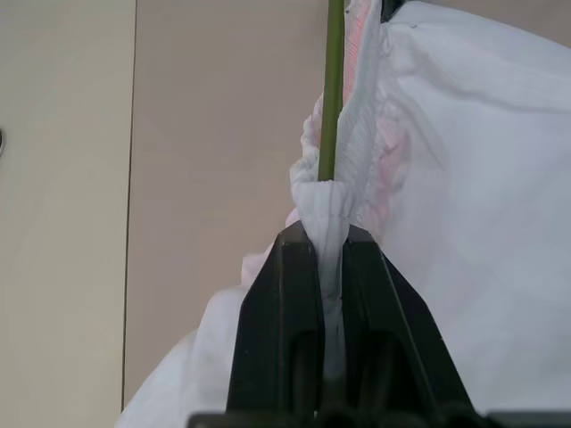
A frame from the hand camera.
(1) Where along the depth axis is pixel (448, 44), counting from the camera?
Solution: 22.1cm
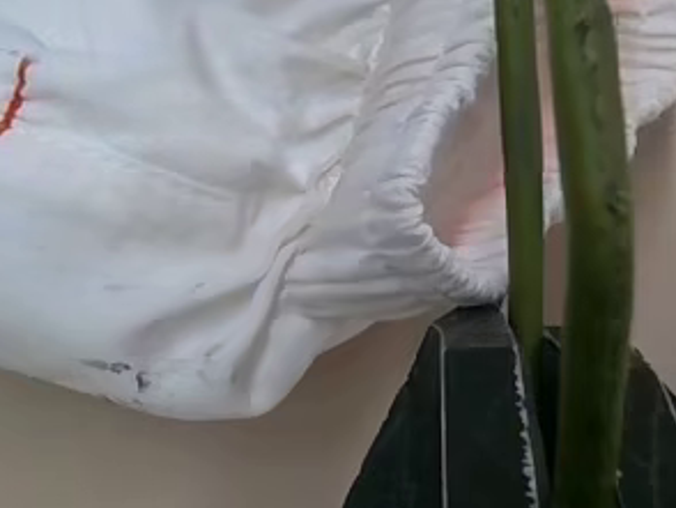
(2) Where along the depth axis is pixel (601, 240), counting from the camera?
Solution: 5.9cm
